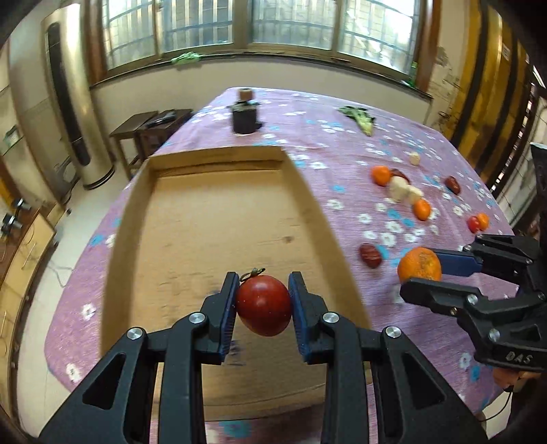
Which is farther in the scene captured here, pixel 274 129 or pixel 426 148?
pixel 426 148

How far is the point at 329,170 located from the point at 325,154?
51 millimetres

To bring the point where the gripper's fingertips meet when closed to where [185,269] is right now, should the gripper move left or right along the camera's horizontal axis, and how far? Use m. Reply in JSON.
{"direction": "left", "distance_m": 0.076}

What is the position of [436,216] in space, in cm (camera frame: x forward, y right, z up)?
(26.9, 29.4, 1.3)

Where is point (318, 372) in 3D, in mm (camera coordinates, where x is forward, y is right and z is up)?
(139, 46, -123)

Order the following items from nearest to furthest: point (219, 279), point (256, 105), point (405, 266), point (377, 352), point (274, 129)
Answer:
point (377, 352), point (405, 266), point (219, 279), point (256, 105), point (274, 129)

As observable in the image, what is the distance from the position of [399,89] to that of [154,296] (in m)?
1.65

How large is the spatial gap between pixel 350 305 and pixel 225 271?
12.1cm

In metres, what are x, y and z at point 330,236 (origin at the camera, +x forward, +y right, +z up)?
(0.199, 0.066, -0.012)

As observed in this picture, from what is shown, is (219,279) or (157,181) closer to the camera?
(219,279)

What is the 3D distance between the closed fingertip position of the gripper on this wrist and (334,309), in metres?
0.10

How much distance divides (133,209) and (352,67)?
4.698 ft

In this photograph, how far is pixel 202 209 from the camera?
0.26 meters

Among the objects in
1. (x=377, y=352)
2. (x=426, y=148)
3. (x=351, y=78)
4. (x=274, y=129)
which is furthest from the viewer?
(x=351, y=78)

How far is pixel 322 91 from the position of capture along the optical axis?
1.14 meters

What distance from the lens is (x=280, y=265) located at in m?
0.21

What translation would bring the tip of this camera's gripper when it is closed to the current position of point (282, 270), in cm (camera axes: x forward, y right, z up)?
(7.5, 2.0, -1.1)

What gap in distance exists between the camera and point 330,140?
1.326ft

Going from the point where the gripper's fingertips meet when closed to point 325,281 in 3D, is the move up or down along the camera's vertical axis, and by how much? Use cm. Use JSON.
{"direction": "down", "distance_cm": 2.3}

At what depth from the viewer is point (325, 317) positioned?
7.8 centimetres

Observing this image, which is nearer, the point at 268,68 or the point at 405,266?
the point at 405,266

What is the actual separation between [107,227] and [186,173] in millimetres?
141

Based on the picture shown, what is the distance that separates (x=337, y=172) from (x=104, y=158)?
1.96m

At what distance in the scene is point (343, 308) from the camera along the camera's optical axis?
17.2cm

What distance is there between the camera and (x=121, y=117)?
1.35 meters

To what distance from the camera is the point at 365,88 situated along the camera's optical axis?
3.470 ft

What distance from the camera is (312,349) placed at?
0.07 metres
